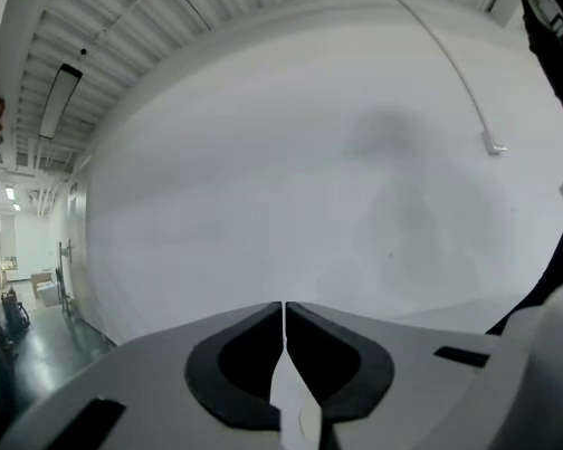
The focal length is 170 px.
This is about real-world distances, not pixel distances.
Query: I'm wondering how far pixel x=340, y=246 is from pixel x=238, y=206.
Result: Approx. 395 mm.
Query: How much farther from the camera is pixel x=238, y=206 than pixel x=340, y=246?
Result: Approx. 113 mm.
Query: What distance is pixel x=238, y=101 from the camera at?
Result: Approx. 632 mm.
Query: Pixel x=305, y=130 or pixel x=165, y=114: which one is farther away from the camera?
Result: Pixel x=165, y=114.
